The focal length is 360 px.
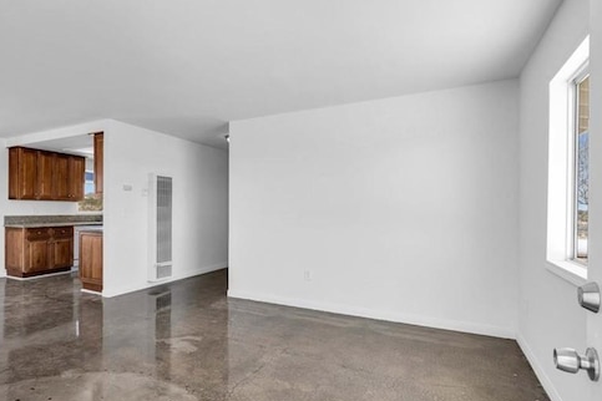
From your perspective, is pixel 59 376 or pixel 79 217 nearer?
pixel 59 376

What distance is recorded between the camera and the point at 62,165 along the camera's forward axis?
21.1ft

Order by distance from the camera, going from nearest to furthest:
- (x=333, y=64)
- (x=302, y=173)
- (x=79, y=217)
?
(x=333, y=64) < (x=302, y=173) < (x=79, y=217)

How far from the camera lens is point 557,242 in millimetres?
2625

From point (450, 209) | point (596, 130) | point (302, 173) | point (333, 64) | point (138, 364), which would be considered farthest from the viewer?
point (302, 173)

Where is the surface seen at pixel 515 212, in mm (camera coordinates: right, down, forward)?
(1986, 121, 3642)

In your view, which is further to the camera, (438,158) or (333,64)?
(438,158)

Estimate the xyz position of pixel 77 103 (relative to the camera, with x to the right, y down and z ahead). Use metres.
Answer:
(-2.59, -1.12, 4.02)

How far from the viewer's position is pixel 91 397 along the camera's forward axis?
2.17m

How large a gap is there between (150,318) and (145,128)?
113 inches

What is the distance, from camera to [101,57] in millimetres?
2842

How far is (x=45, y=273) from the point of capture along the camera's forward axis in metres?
6.00

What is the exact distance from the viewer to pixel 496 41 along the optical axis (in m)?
2.87

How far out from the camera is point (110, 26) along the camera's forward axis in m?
2.38

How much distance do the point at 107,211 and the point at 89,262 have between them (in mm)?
920

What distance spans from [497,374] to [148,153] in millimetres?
4980

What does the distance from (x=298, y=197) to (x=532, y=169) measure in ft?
7.87

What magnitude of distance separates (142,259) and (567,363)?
17.6 feet

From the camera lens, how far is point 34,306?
13.6ft

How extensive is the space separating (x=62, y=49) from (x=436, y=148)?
3.51 metres

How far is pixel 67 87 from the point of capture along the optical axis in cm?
347

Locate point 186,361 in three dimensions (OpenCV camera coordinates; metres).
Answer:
(-0.92, 1.29, 2.78)
